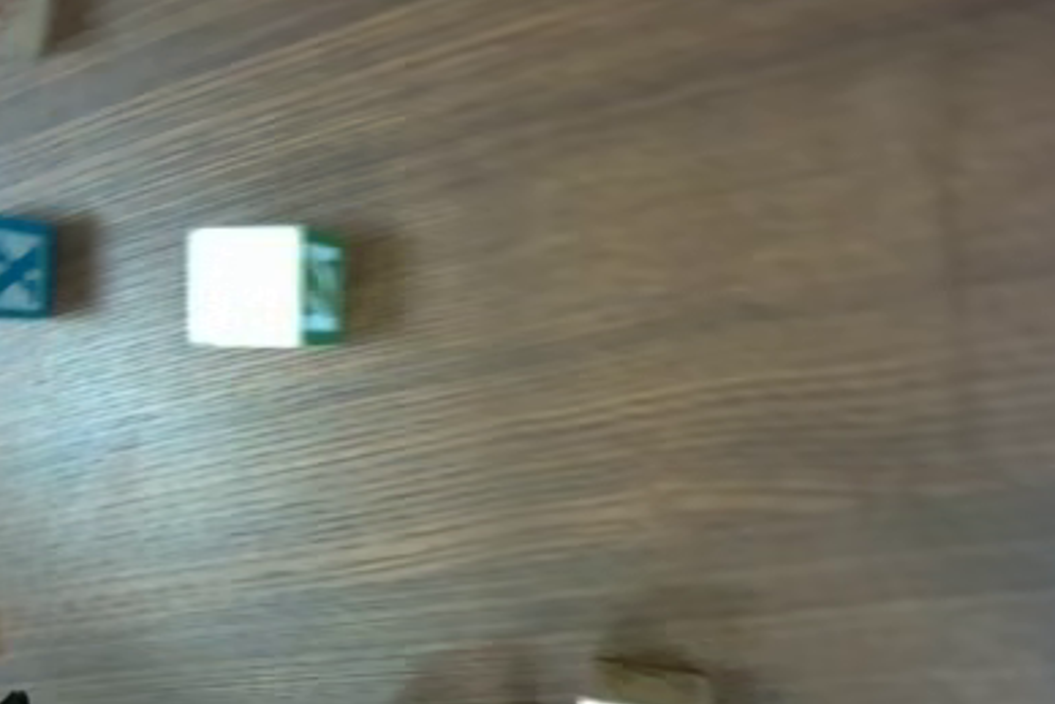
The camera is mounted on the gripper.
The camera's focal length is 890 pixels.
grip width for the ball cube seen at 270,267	0.040 m
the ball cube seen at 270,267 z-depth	0.218 m
